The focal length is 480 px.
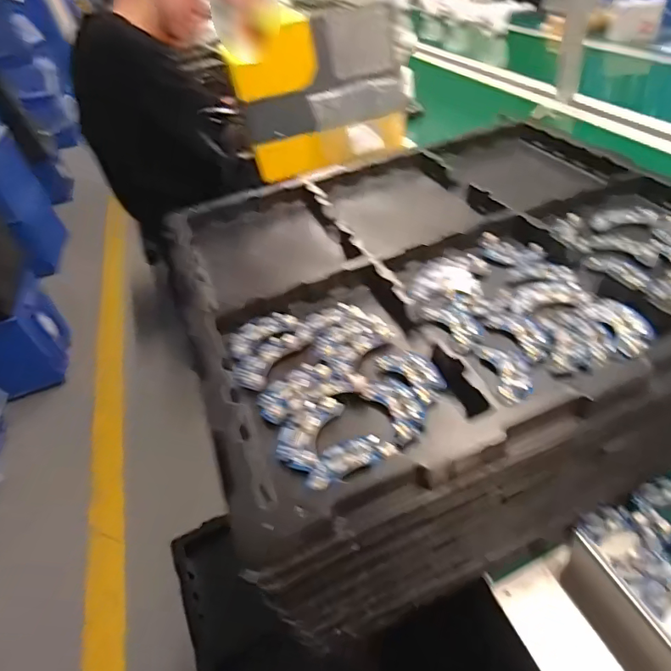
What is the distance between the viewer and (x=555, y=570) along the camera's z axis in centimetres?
37.0

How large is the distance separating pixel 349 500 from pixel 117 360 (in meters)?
1.839

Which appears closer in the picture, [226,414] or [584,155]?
[226,414]

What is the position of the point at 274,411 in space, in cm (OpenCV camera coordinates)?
(-4.3, 6.1, 37.7)

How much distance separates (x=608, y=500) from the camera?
1.285ft

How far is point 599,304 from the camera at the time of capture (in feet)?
1.276

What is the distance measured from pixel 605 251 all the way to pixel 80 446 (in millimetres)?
2104

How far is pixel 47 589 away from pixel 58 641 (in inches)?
7.20

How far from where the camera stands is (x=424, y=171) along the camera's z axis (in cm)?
68.0

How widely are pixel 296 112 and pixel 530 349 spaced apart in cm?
83.3

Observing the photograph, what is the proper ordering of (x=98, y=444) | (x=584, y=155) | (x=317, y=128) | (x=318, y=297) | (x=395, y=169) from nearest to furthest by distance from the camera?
1. (x=318, y=297)
2. (x=584, y=155)
3. (x=395, y=169)
4. (x=317, y=128)
5. (x=98, y=444)

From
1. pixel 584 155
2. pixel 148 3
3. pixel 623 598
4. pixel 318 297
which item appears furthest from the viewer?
pixel 148 3

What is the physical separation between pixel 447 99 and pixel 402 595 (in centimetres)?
128.1

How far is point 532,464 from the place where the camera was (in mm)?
321

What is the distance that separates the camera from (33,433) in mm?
1942

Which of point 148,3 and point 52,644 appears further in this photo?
point 52,644

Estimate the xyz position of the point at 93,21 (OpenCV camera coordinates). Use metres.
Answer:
(-0.553, -0.731, 1.360)

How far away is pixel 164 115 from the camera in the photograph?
1473mm

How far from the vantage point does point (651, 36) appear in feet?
5.604

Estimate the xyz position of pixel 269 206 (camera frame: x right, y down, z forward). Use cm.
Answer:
(-7.8, -16.3, 68.1)

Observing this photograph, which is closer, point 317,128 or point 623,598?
point 623,598

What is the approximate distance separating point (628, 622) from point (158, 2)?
1.541 meters

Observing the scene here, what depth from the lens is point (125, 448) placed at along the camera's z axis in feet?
5.206
